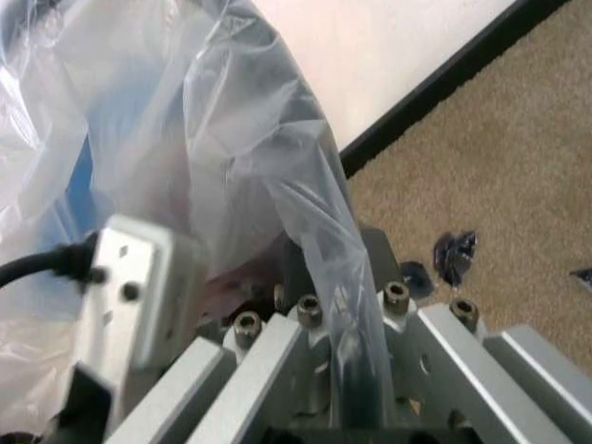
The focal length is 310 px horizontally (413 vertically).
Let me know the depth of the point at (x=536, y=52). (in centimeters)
43.8 cm or so.

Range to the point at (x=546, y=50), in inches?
About 17.0 in from the camera.

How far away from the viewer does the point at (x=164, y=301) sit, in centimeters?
I'd estimate 12.0 cm.

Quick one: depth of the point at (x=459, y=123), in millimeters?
Maybe 471 mm.

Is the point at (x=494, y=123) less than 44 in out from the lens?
yep

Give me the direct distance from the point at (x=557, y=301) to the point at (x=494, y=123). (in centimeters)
Roughly 19.9 cm.

